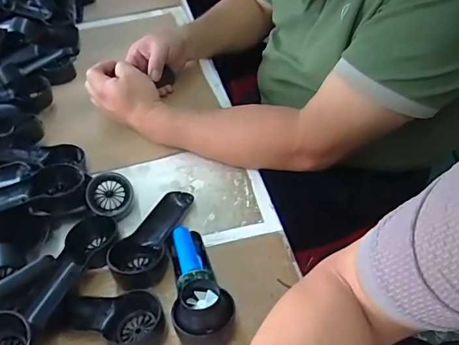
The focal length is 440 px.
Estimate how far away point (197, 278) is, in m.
0.442
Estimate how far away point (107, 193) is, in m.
0.540
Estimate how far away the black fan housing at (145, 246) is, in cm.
52.7
